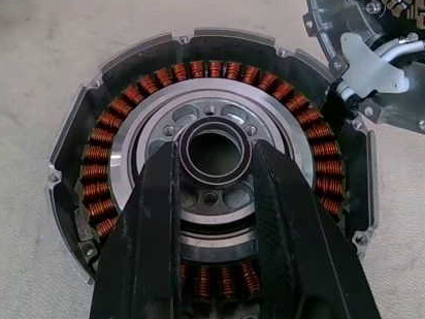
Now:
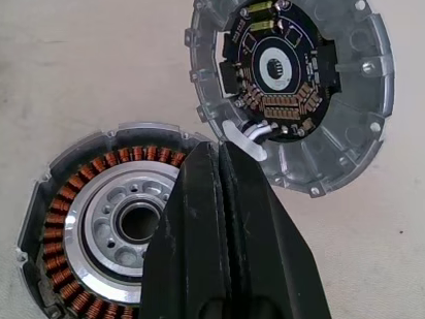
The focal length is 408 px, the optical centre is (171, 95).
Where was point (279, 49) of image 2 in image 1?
out of view
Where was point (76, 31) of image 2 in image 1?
out of view
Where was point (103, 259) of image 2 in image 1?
hidden
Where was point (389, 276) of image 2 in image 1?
out of view
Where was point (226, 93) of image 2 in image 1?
out of view
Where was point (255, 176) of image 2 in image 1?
on the gripper
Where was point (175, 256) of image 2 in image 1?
on the gripper
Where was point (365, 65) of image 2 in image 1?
out of view
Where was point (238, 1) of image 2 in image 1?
out of view
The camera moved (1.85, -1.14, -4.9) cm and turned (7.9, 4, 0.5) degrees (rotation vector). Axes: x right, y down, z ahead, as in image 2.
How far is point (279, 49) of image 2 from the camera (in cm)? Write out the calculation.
Match in image 1: out of view, so can't triangulate
Depth by eye ≈ 14.0 cm
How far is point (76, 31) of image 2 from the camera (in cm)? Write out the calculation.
Match in image 1: out of view, so can't triangulate
Depth by eye ≈ 28.1 cm
